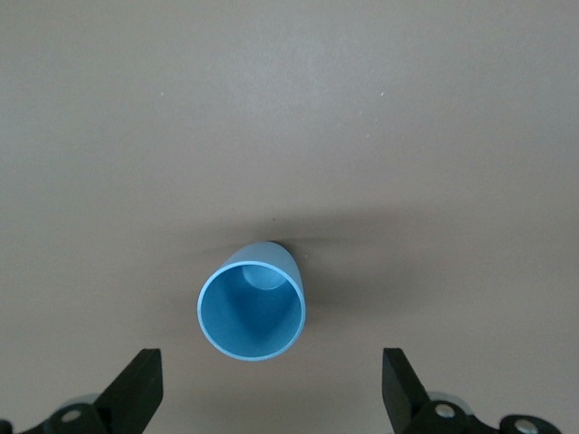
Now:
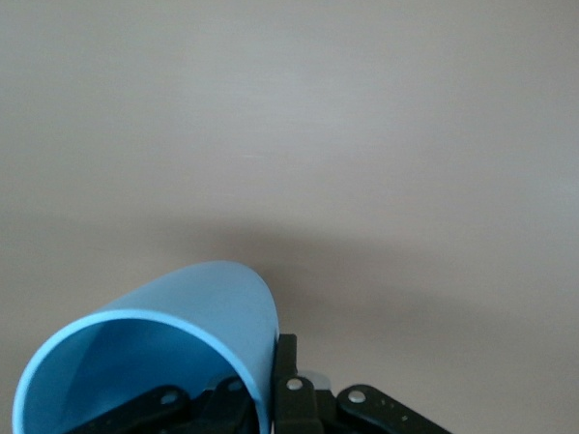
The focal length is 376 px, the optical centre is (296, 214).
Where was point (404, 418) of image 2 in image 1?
on the gripper
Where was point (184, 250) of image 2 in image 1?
[345, 193]
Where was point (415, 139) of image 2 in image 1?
[528, 23]
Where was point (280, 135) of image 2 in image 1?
[403, 63]
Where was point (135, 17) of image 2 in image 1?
[251, 3]
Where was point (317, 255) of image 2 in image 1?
[463, 161]
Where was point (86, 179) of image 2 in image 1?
[247, 158]
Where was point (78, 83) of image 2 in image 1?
[219, 77]
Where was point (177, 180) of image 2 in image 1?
[323, 133]
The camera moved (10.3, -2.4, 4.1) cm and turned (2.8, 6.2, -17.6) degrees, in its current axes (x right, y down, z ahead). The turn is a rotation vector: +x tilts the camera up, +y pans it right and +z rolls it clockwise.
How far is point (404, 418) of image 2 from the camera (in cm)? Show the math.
In image 1: it moves with the camera, so can't triangulate
Depth by eye ~ 9.9 cm
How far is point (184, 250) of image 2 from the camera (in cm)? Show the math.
In image 1: (345, 193)
Lens distortion: small
With the camera's turn undone = (345, 193) rotated by (-2.8, -6.2, 17.6) degrees = (306, 221)
Parallax in x = 306 - 184 = 122 px
Pixels from centre = 306 - 296 = 10 px
Depth = (focal length * move right - pixels from centre * move ahead) / parallax = (376 * 10.3 - 10 * 4.1) / 122 = (3872.8 - 41) / 122 = 3831.8 / 122 = 31.4 cm
